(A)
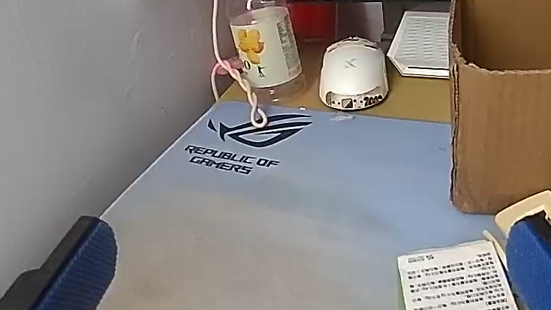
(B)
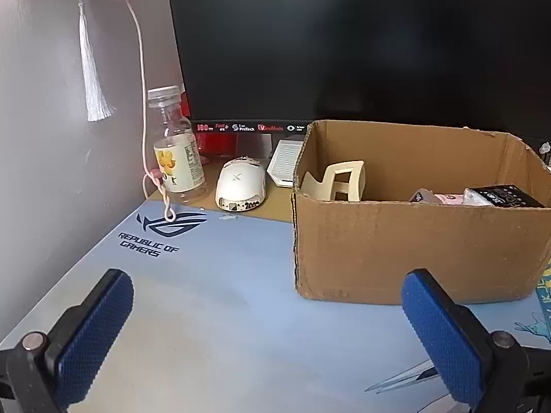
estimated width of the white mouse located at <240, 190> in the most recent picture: 6.1 cm
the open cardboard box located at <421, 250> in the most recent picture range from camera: 19.8 cm
